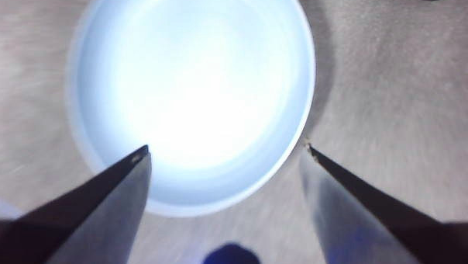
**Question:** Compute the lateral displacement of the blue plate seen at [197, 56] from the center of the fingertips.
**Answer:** Left by 2.2 cm.

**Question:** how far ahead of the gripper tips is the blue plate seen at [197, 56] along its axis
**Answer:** 15.6 cm.

